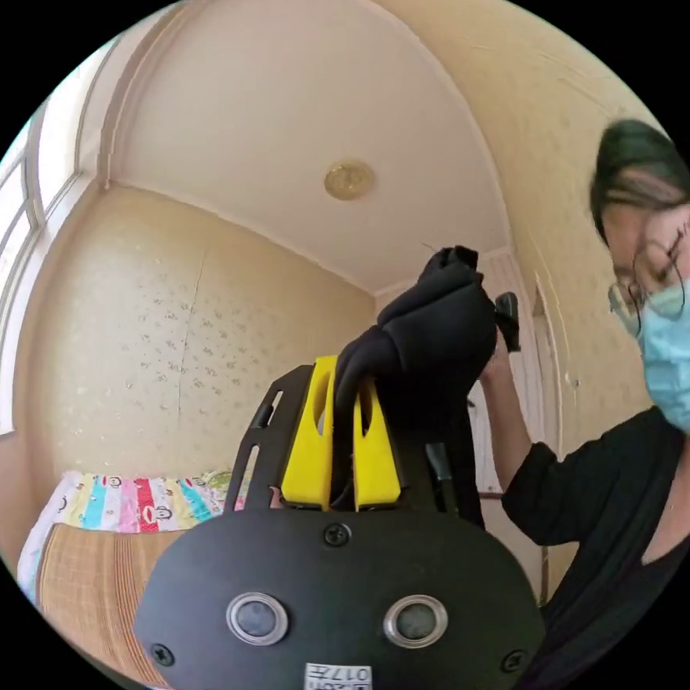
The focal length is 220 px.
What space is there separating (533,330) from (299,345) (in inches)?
122.32

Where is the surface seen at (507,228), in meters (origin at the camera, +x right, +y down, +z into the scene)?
(2.281, -1.700, 2.401)

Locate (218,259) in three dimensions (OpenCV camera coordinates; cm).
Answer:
(-146.9, -102.0, 225.0)

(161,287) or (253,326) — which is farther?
(253,326)

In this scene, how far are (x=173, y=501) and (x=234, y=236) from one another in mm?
2863

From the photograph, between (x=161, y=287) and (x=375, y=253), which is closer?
(x=161, y=287)

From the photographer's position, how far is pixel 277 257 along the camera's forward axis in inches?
112.53

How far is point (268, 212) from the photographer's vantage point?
8.064ft

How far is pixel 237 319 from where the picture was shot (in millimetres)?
2281

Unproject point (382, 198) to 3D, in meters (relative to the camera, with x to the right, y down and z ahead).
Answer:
(0.442, -1.760, 2.327)

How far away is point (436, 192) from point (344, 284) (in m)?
2.052

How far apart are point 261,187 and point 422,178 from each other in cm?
181.8

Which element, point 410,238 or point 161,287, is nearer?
point 161,287

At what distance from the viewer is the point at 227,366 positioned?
2.079 meters

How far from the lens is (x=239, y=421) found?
2.017m

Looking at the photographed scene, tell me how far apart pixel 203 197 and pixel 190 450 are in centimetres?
281.5

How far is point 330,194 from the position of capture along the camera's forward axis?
228.1 cm

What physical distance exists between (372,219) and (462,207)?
1.175 metres

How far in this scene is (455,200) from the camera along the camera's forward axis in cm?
219.0

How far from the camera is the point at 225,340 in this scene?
2132 millimetres

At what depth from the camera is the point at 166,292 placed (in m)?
1.767
